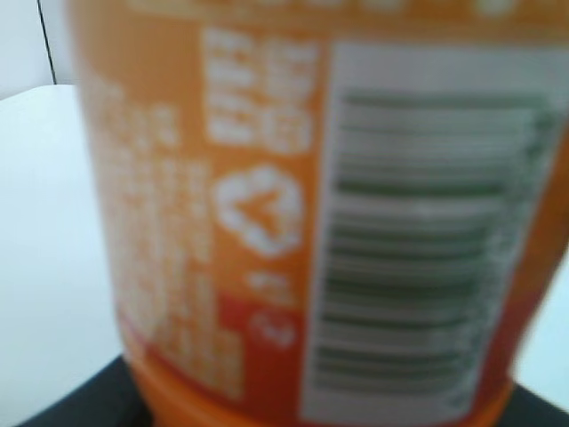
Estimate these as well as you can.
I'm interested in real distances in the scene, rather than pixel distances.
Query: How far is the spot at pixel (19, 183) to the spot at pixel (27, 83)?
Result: About 33.4 cm.
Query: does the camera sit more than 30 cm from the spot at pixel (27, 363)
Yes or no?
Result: No.
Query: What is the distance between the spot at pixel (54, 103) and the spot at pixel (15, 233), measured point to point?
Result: About 30.6 cm.
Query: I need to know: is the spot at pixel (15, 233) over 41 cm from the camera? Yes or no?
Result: No.
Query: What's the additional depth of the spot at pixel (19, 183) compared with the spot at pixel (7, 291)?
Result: About 11.1 cm.
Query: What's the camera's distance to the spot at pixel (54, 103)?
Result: About 53.6 cm.
